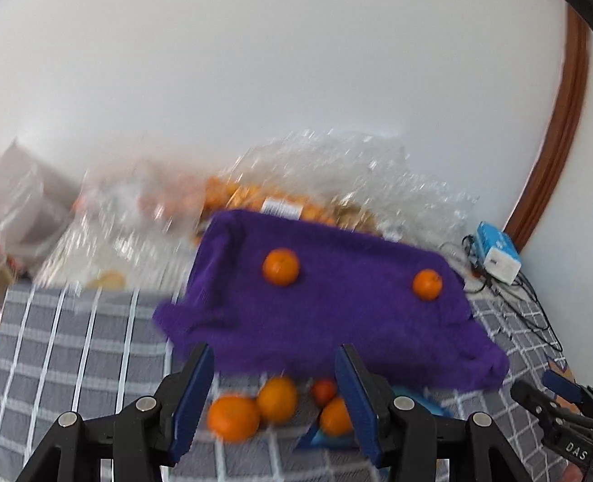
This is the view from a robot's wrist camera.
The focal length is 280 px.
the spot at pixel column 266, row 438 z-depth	7.0 inches.
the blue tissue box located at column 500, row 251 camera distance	17.9 inches.
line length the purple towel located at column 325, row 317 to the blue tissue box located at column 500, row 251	16.6 inches.
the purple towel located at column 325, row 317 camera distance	11.4 inches.
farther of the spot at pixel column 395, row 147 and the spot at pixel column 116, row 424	The spot at pixel column 395, row 147.
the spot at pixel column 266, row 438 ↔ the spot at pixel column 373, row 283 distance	9.3 inches.
